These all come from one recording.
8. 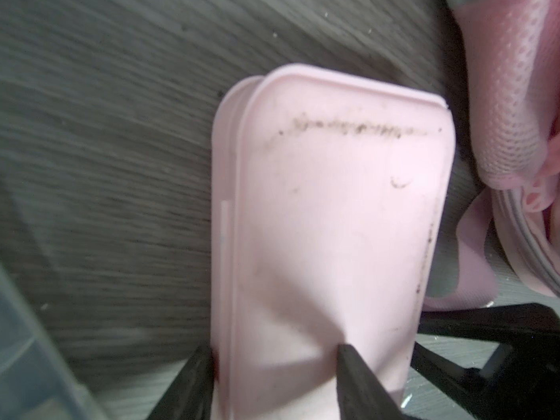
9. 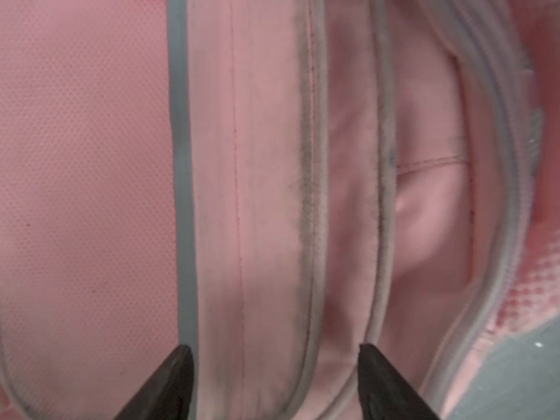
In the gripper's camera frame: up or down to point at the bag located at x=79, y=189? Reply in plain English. Head up to aim at the bag located at x=79, y=189.
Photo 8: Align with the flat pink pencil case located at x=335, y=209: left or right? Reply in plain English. Right, as far as I can tell.
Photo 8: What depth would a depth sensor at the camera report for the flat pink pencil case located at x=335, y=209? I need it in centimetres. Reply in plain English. 7.6 centimeters from the camera.
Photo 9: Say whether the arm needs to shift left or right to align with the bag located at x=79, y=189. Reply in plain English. My answer: left.
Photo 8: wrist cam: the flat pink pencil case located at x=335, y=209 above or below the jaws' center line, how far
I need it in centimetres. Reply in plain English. 5.4 centimeters up in the tool frame.
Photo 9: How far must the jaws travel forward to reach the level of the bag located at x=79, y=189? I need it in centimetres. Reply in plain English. 4.6 centimeters in the pointing direction.
